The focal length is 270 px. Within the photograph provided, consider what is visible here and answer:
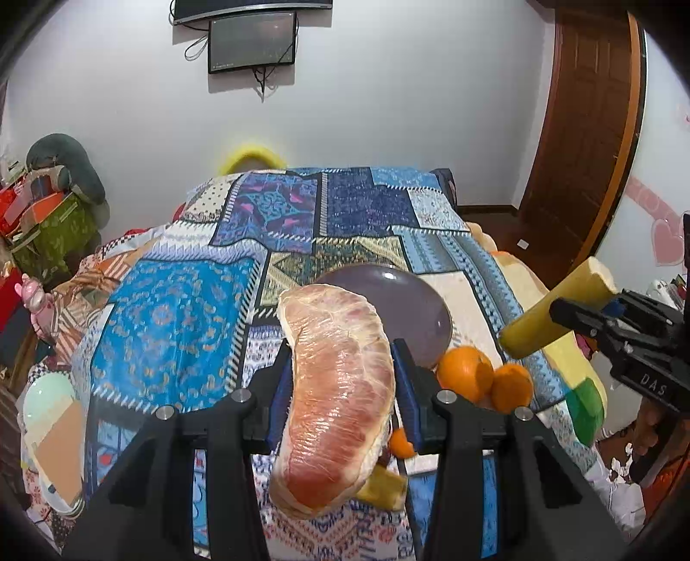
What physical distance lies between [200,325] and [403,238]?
38.1cm

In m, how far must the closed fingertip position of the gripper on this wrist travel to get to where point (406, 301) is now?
0.247

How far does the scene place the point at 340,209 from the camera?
556 mm

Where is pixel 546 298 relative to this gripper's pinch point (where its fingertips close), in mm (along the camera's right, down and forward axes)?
(142, -20, 17)

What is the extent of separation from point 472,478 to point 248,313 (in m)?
0.327

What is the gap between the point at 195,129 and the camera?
0.976 meters

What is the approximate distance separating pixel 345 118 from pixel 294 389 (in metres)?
1.394

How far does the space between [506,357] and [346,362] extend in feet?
1.027

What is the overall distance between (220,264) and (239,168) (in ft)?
3.290

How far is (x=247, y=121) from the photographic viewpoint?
1050mm

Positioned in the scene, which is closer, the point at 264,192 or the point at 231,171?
the point at 264,192

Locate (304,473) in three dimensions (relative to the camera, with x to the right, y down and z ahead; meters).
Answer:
(-0.013, 0.061, 0.066)

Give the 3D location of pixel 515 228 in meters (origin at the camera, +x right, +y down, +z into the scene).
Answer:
(1.364, -0.395, 1.798)

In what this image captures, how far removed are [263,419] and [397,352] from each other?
0.058 meters

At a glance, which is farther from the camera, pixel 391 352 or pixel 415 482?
pixel 415 482

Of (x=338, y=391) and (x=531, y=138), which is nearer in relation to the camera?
(x=338, y=391)

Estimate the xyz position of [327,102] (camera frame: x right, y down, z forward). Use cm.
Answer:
(-9.2, -86.8, 110.2)

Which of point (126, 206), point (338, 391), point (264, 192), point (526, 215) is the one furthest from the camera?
point (526, 215)

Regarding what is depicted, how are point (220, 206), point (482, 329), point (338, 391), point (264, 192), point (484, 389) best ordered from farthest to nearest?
point (264, 192) > point (220, 206) > point (482, 329) > point (484, 389) > point (338, 391)

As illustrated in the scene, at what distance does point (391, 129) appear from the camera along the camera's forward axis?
1.290 m

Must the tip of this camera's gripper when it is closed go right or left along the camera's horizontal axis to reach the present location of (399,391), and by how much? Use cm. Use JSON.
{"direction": "right", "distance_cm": 2.0}

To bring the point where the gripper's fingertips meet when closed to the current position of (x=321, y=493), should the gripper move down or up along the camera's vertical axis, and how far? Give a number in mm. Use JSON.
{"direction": "down", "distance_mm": 33}

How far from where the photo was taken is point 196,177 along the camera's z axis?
113.2cm

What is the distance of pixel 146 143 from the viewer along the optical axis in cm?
90.5

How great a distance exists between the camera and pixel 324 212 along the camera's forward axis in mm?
547

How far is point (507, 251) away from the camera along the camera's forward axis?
157.1 cm

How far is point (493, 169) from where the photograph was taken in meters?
1.659
